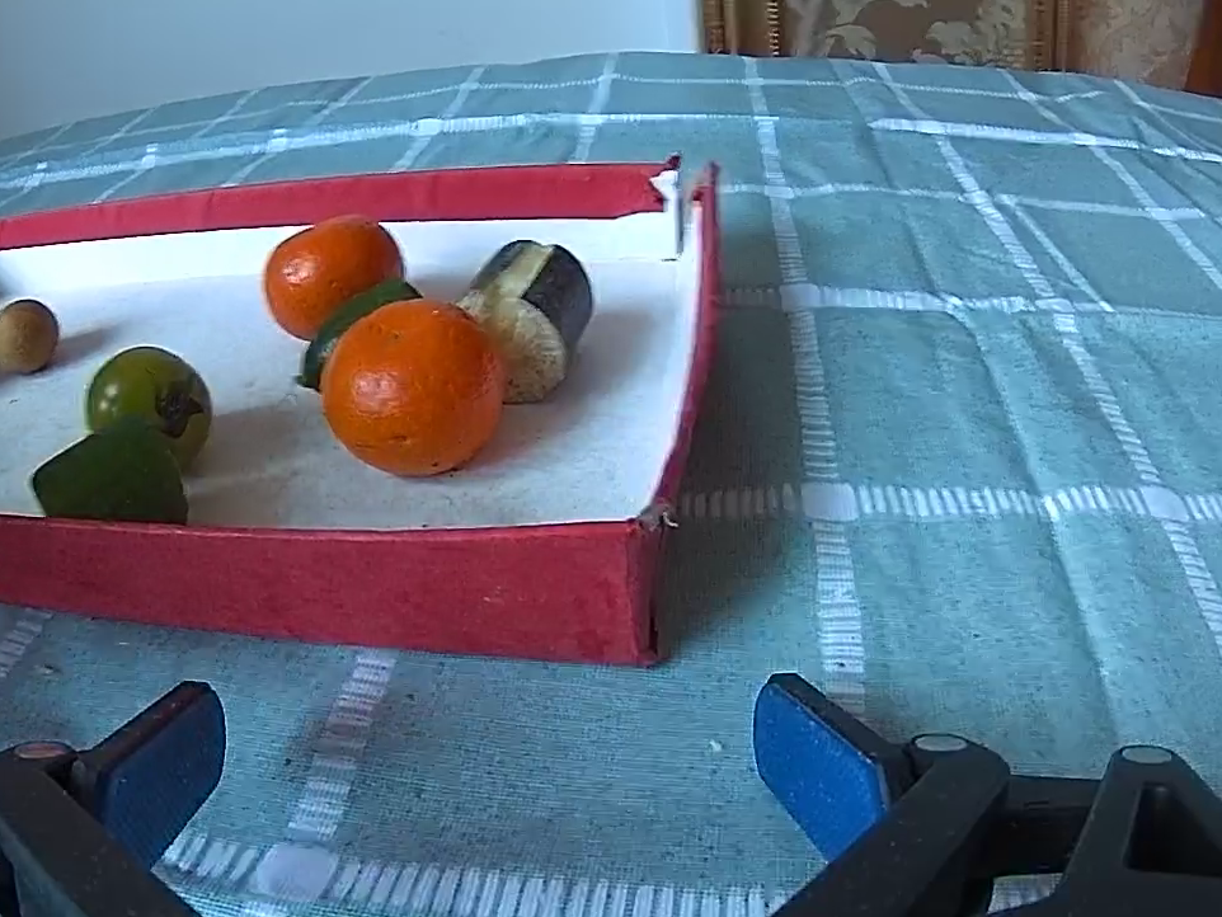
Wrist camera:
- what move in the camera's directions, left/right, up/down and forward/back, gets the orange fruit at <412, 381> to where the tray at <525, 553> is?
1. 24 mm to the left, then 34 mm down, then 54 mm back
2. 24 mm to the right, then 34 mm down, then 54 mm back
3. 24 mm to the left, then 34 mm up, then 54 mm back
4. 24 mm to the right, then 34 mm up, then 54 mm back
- 2
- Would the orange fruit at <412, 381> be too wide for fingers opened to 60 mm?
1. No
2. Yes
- 1
